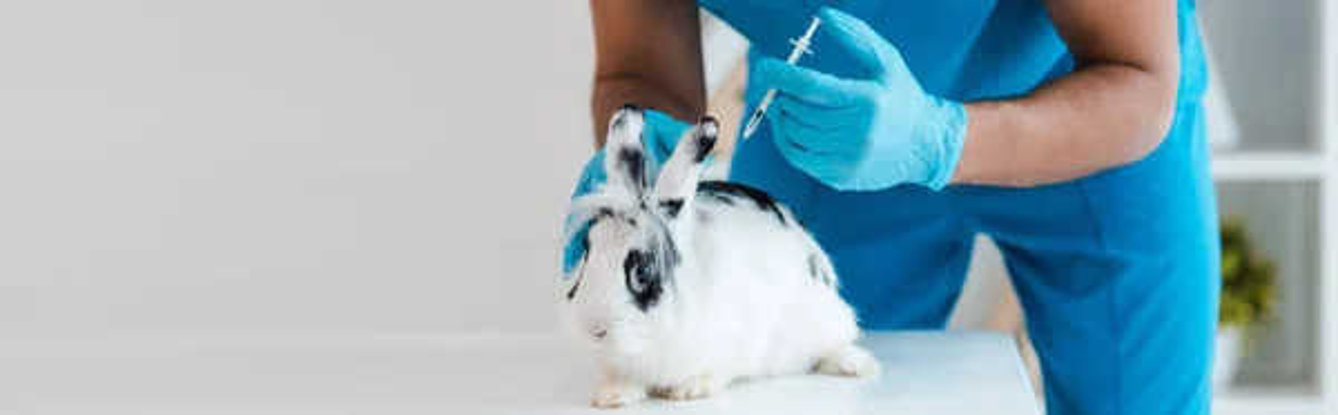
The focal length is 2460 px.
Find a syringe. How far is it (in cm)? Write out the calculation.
Position in the image: (772, 92)
Edges: (743, 137), (817, 18)
Apparent size = √((817 - 743)² + (137 - 18)²) = 140 px
Real size ≈ 10.5 cm
Depth = focal length · real size / apparent size = 2460 · 10.5 / 140 = 184.5 cm
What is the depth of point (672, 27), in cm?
220.4
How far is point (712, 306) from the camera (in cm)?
177.4
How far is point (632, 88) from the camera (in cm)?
215.4
